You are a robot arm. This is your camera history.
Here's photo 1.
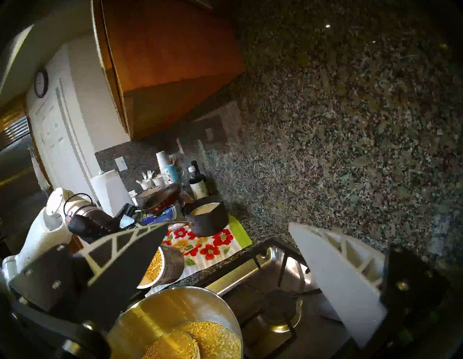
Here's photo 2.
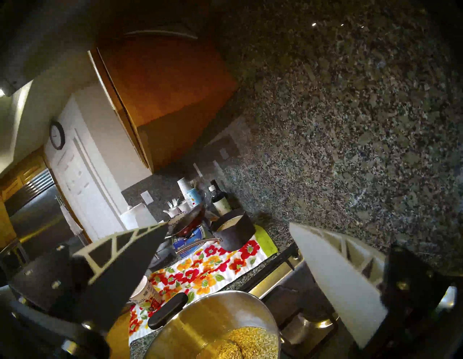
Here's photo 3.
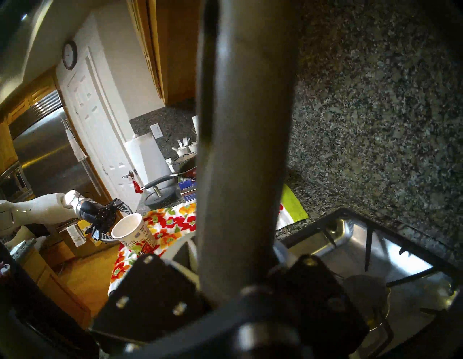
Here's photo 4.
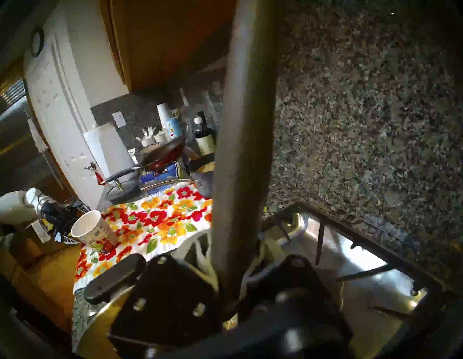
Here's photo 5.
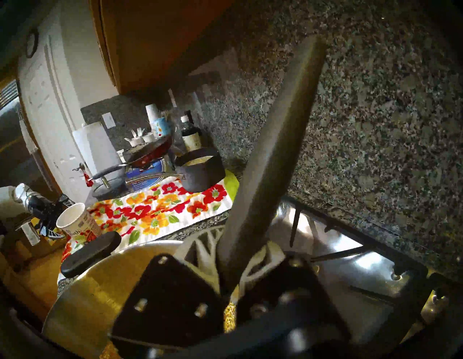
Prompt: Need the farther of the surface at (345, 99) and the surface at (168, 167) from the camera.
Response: surface at (168, 167)

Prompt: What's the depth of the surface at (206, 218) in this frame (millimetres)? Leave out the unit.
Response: 419

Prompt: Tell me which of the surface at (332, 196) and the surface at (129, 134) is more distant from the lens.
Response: surface at (129, 134)

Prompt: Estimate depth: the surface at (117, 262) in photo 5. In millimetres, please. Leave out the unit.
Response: 178

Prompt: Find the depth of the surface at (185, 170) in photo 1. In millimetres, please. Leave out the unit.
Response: 1254

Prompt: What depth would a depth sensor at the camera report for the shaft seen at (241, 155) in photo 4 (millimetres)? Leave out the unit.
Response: 61

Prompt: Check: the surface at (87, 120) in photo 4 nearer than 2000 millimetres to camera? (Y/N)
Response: Y

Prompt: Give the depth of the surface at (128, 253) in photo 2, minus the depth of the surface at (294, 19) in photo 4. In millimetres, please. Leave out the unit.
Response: -190

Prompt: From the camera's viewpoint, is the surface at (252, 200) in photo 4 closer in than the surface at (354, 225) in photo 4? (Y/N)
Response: Y

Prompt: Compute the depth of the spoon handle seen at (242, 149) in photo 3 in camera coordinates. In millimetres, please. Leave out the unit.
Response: 58

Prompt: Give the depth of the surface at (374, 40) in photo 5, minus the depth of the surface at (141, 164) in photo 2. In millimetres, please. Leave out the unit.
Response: -1380

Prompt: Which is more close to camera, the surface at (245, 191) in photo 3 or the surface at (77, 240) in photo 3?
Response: surface at (245, 191) in photo 3

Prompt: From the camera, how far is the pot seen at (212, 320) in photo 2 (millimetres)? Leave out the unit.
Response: 273

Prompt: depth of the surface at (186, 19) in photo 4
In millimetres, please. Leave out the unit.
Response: 338

